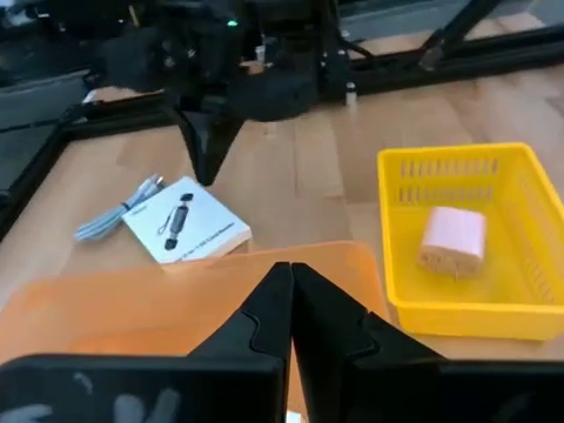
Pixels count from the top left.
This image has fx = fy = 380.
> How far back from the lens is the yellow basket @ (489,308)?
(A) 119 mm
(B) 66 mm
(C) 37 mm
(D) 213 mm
D
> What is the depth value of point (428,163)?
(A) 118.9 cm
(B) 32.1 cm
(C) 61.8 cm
B
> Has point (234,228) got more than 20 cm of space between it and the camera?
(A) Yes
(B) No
A
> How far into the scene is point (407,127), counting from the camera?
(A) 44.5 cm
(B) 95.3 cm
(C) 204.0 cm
A
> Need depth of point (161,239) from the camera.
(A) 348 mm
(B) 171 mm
A
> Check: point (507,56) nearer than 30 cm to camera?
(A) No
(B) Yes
A
